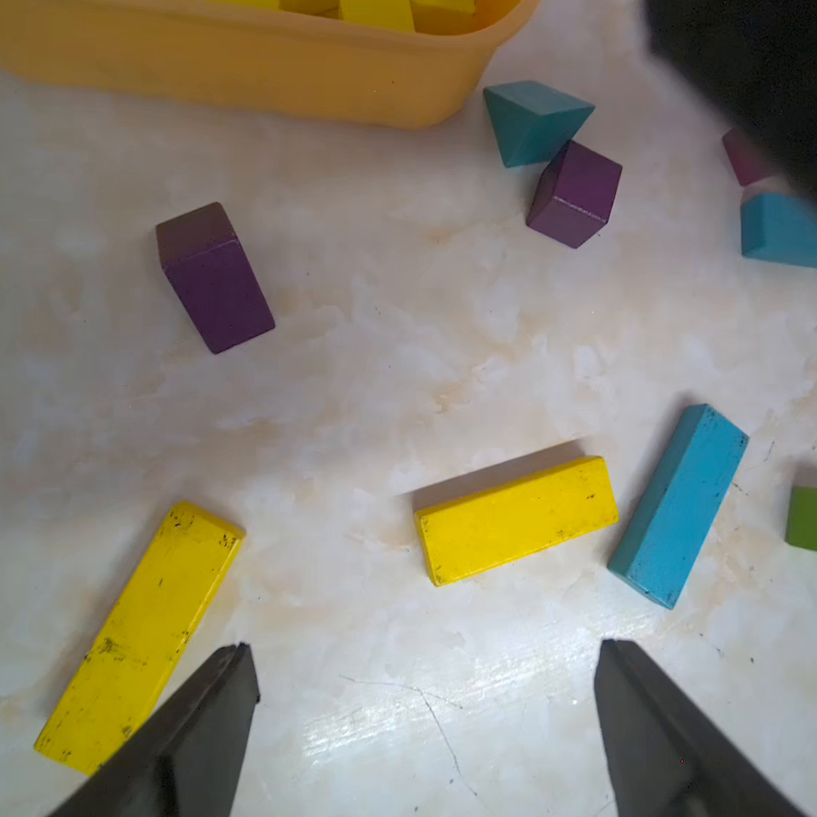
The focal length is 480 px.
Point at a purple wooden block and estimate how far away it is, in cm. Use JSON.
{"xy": [204, 263], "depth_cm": 18.2}
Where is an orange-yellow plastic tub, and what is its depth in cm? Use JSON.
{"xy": [156, 42], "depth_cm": 16.9}
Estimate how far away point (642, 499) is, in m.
0.237
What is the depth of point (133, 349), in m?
0.199
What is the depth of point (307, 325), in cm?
21.5
